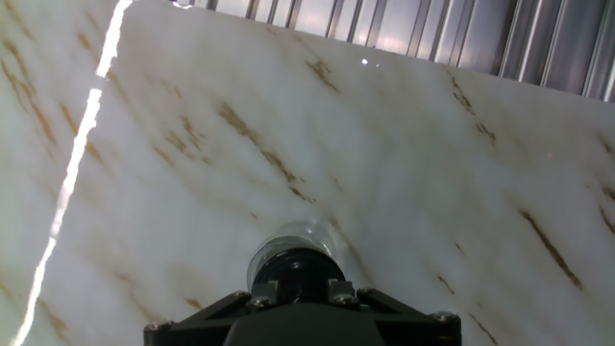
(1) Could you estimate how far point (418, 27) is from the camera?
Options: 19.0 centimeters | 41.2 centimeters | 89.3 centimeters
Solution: 41.2 centimeters
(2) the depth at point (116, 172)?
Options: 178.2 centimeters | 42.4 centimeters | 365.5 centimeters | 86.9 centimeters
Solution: 42.4 centimeters
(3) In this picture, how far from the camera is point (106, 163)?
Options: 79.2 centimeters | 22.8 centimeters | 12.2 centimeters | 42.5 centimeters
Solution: 42.5 centimeters
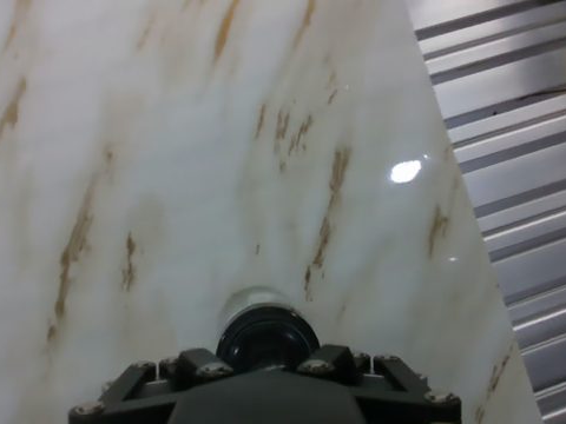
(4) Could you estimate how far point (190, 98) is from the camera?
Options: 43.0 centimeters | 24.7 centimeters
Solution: 43.0 centimeters
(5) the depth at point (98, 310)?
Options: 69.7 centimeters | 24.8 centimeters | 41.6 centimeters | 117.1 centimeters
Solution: 41.6 centimeters
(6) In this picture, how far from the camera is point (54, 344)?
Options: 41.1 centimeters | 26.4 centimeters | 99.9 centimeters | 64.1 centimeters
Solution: 41.1 centimeters
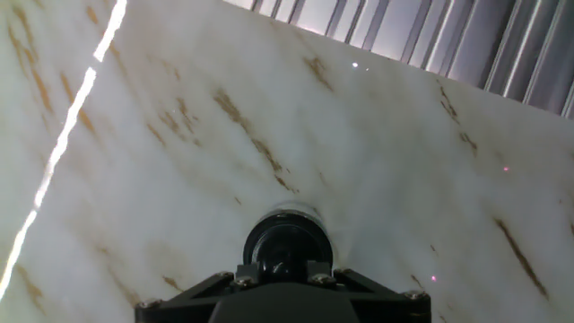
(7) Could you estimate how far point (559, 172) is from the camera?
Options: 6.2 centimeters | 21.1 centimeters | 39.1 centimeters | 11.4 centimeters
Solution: 39.1 centimeters
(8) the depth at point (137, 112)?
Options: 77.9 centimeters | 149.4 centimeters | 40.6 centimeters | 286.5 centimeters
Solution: 40.6 centimeters
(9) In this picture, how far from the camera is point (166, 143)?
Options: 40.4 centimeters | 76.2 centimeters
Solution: 40.4 centimeters
